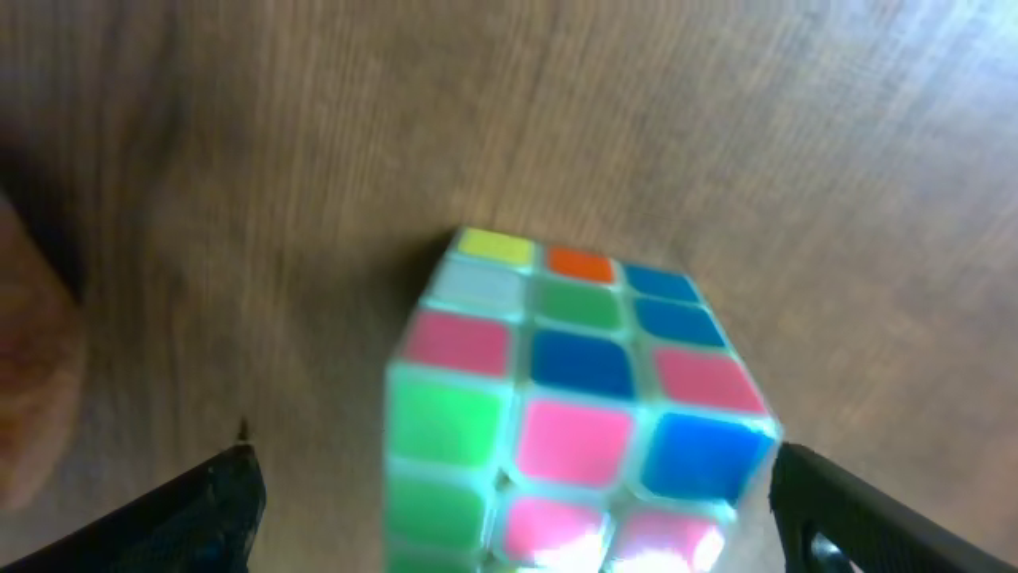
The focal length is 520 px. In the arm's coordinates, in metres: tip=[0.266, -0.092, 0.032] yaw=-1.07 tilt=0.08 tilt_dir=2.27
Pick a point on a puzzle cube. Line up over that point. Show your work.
Puzzle cube: at (575, 382)
Spot straight below the gripper: (503, 474)
Offset right in the image ≈ 0.011 m
Offset up in the image ≈ 0.027 m
Image right, in the arm's axes = (cos(yaw), sin(yaw)) = (cos(-1.07), sin(-1.07)) = (0.480, -0.877)
Image up, in the arm's axes = (-sin(yaw), cos(yaw)) = (0.877, 0.480)
Move = offset right * image right + offset up * image up = 0.011 * (0.480, -0.877) + 0.027 * (0.877, 0.480) = (0.029, 0.003) m
Target = tip + move = (0.266, -0.092) + (0.029, 0.003) = (0.295, -0.089) m
Length of the move = sqrt(0.029^2 + 0.003^2) = 0.029 m
Lined up before moving (within 0.02 m)? 0.029 >= 0.02, so no
